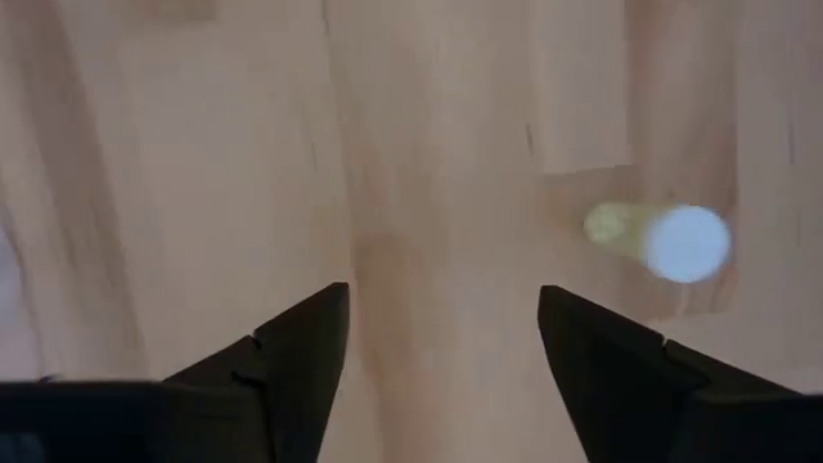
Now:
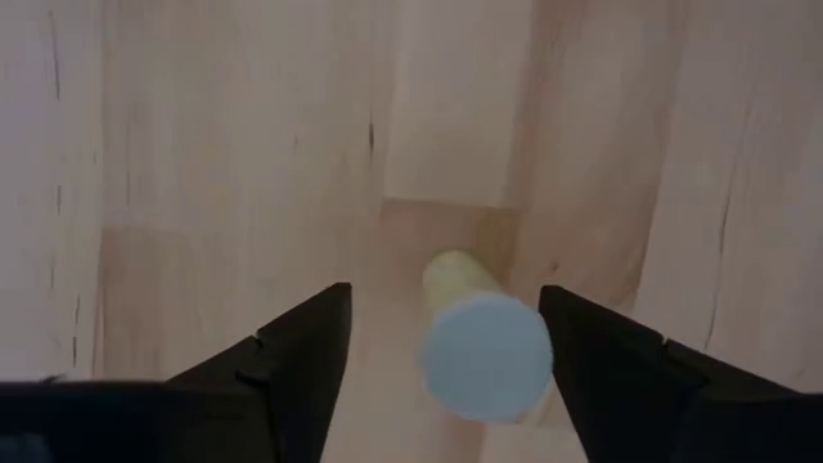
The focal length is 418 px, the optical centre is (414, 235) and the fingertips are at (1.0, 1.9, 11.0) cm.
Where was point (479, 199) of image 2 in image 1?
[609, 161]
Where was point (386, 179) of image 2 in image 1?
[544, 163]
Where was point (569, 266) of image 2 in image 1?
[681, 193]
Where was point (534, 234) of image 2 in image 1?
[653, 176]
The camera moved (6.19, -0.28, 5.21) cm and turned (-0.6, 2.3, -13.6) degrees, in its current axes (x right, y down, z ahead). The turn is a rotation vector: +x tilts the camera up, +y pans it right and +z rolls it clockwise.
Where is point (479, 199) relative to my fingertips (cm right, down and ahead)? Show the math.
In image 1: (609, 161)
Lens distortion: small
Without the rotation = (609, 161) rotated by (0.6, -2.3, 13.6) degrees = (601, 203)
Parallax in x = 601 − 479 = 122 px
Pixels from centre = 601 − 414 = 187 px
Depth = (focal length × move right − pixels from centre × move ahead) ÷ parallax = (418 × 6.19 − 187 × 5.21) ÷ 122 = (2587.42 − 974.27) ÷ 122 = 1613.15 ÷ 122 = 13.2 cm
Right of the camera = (x − centre x) × depth ÷ focal length = (479 − 414) × 13.2 ÷ 418 = 2.1 cm
Down from the camera = (y − centre y) × depth ÷ focal length = (199 − 235) × 13.2 ÷ 418 = -1.1 cm
From the fingertips = (right, down, depth) − fingertips = (2.1, -1.1, 13.2) − (1.0, 1.9, 11.0) = (1.1, -3.0, 2.2) cm
Between the fingers? no
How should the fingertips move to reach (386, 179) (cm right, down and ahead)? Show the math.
In image 1: (544, 163)
Lens distortion: small
Without the rotation = (544, 163) rotated by (0.6, -2.3, 13.6) degrees = (540, 190)
Parallax in x = 540 − 386 = 154 px
Pixels from centre = 540 − 414 = 126 px
Depth = (focal length × move right − pixels from centre × move ahead) ÷ parallax = (418 × 6.19 − 126 × 5.21) ÷ 154 = (2587.42 − 656.46) ÷ 154 = 1930.96 ÷ 154 = 12.5 cm
Right of the camera = (x − centre x) × depth ÷ focal length = (386 − 414) × 12.5 ÷ 418 = -0.8 cm
Down from the camera = (y − centre y) × depth ÷ focal length = (179 − 235) × 12.5 ÷ 418 = -1.7 cm
From the fingertips = (right, down, depth) − fingertips = (-0.8, -1.7, 12.5) − (1.0, 1.9, 11.0) = (-1.8, -3.6, 1.5) cm
Between the fingers? no
